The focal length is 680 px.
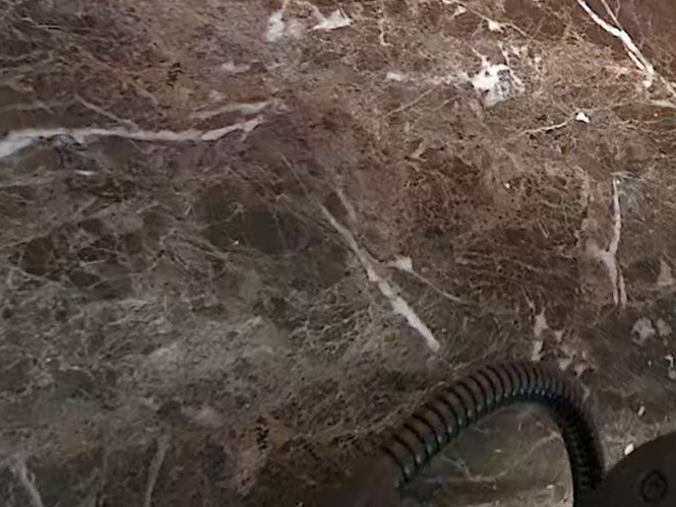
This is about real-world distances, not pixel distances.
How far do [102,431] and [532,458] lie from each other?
0.594 ft

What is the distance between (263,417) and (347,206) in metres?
0.091

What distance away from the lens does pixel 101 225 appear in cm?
32.4

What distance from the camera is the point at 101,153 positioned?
328 millimetres

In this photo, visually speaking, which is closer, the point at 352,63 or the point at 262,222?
the point at 262,222

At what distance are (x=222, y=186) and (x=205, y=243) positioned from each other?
2.4 centimetres

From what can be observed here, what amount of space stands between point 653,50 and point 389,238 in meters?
0.226

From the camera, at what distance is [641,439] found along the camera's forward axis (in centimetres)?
36.1

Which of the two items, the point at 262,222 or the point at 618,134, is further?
the point at 618,134

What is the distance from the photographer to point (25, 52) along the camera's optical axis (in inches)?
12.99

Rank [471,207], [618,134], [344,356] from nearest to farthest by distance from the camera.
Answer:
[344,356] < [471,207] < [618,134]

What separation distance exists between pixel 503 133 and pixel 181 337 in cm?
18.0

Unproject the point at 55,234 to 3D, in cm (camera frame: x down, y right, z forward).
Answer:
(-1.1, -10.3, 32.0)

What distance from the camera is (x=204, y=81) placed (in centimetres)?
34.4

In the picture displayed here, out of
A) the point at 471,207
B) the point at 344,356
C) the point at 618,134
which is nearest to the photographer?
the point at 344,356

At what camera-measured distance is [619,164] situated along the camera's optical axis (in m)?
0.391

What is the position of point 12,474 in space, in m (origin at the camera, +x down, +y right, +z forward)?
(0.067, -0.103, 0.304)

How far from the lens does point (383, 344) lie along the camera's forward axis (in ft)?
1.114

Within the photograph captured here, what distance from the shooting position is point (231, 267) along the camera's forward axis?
33.2cm

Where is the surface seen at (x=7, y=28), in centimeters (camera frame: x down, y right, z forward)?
(-9.1, -13.1, 32.9)

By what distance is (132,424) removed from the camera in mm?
314

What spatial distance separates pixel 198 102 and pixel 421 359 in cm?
15.1
